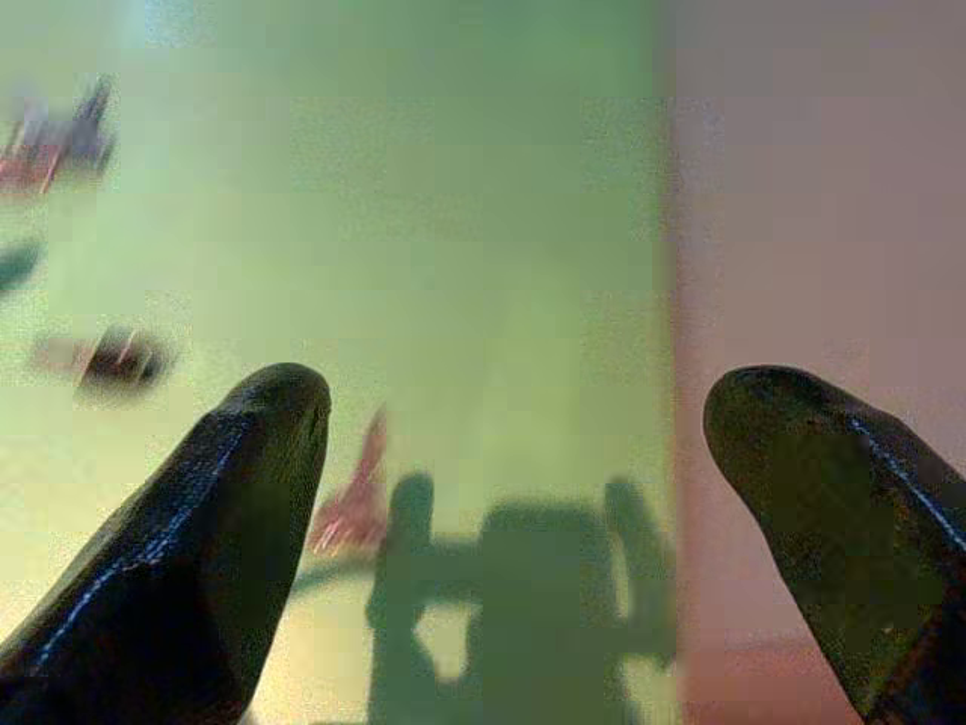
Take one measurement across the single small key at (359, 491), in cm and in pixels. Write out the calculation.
Real span ~ 5.6 cm
Opposite edges: (342, 552), (383, 408)
Span in pixels = sqrt((383 - 342)**2 + (552 - 408)**2) = 150 px
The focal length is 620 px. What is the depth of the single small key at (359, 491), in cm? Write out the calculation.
Distance from the camera = focal length * real span / span in pixels = 620 * 5.6 / 150 = 23.1 cm
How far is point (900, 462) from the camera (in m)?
0.07
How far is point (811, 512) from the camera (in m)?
0.08
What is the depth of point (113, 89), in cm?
28.5
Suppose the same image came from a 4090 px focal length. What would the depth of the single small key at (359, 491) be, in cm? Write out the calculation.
Distance from the camera = focal length * real span / span in pixels = 4090 * 5.6 / 150 = 152.7 cm
